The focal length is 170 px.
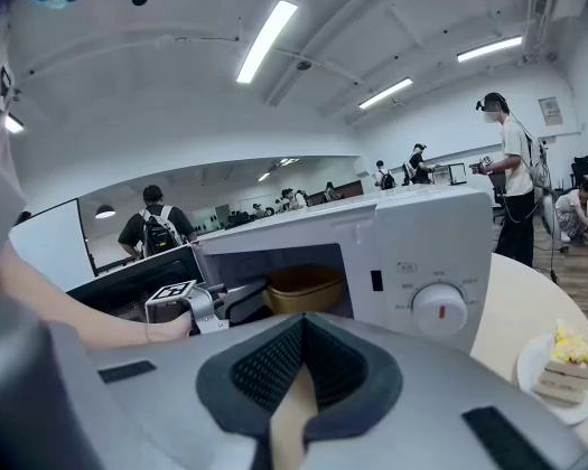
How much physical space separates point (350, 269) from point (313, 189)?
597.3cm

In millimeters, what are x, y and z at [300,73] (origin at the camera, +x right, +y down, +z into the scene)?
(65, -2750, 2181)

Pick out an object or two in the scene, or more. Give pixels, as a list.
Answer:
- container (304, 289)

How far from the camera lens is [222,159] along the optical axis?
2686 millimetres

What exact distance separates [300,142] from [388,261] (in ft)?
12.956

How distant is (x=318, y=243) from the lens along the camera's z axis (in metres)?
0.174

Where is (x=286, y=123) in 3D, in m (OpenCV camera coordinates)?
(-0.202, -2.427, 3.265)

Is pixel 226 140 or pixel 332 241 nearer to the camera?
pixel 332 241

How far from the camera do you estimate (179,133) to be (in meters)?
2.282

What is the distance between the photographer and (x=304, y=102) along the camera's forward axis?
329.9cm

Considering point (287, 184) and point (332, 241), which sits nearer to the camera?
point (332, 241)

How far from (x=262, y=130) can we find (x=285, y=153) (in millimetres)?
659

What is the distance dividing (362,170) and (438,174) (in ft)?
7.251

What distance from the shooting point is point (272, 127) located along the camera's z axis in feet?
10.228

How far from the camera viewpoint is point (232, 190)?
4923 millimetres

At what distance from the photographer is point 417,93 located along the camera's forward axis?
2605mm

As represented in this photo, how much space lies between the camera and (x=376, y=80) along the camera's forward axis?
247.2cm
